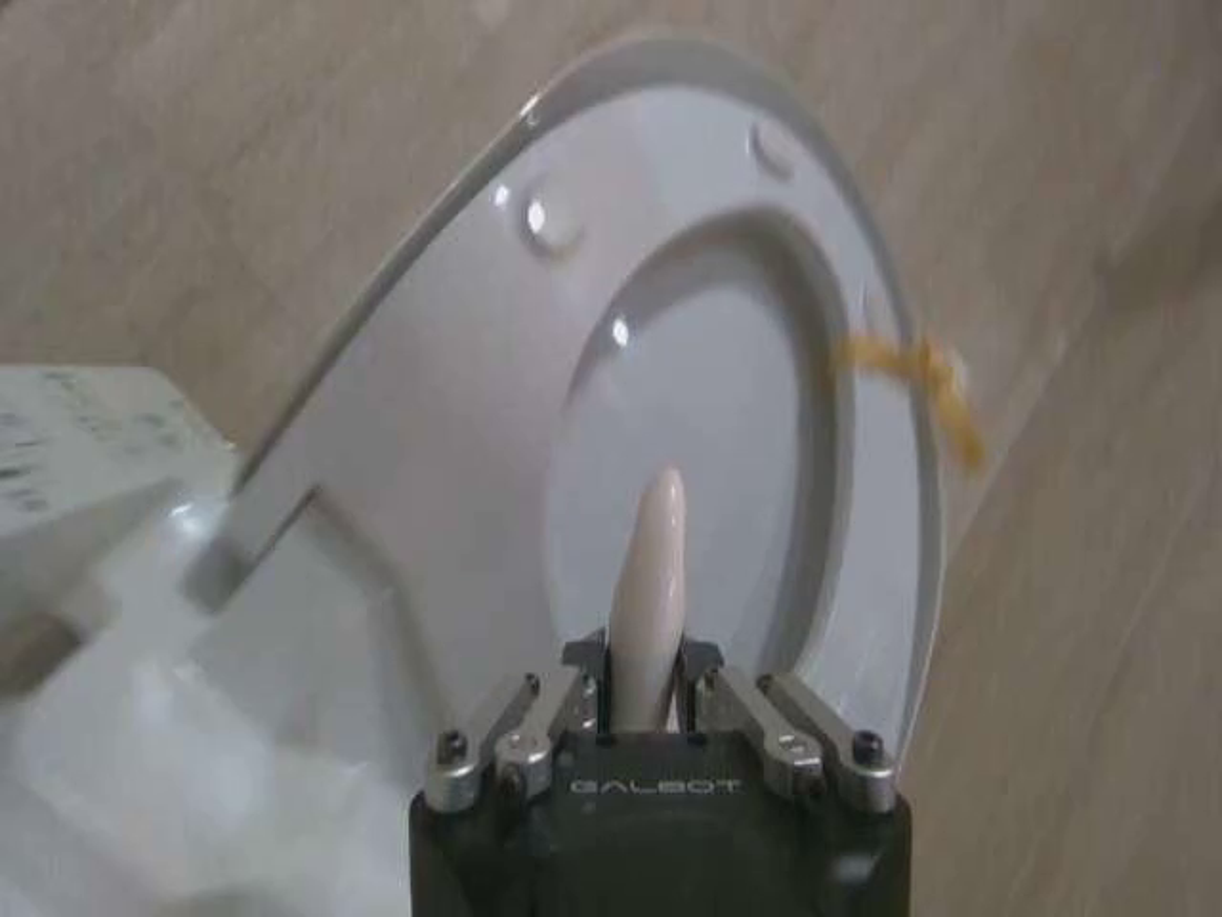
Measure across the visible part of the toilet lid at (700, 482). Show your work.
Physical size ≈ 38.7 cm
Endpoints: (410, 239), (922, 668)
Apparent size = √((922 − 410)² + (668 − 239)²) = 668 px
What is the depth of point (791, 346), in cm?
50.0
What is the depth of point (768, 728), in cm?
12.9
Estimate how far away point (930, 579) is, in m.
0.459
